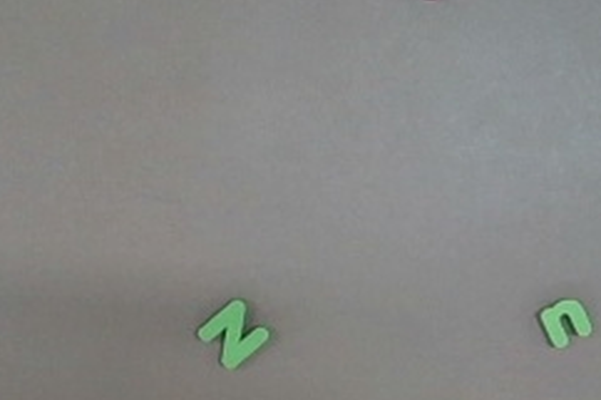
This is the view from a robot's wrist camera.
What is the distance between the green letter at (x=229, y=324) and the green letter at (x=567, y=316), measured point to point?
190 millimetres
